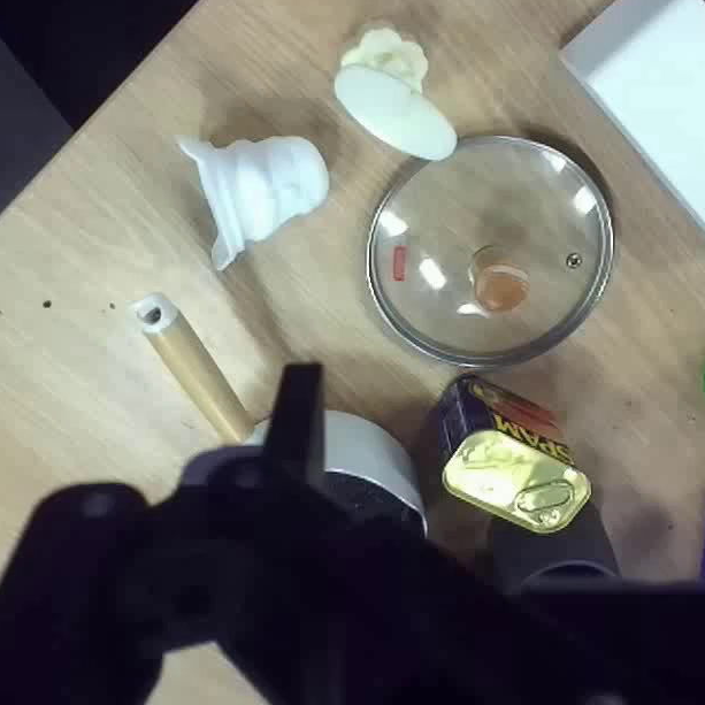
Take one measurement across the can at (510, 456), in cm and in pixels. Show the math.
True span: about 8.5 cm
Edge pixels: (484, 511), (535, 404)
Span in the image = sqrt((535 - 484)^2 + (511 - 404)^2) = 119 px
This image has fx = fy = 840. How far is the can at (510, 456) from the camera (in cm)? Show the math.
Depth = focal length * true span / span in the image = 840 * 8.5 / 119 = 60.0 cm
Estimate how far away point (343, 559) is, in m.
0.09
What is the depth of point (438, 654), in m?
0.08
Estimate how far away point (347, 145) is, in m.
0.54
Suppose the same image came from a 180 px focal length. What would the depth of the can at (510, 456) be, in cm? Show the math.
Depth = focal length * true span / span in the image = 180 * 8.5 / 119 = 12.9 cm
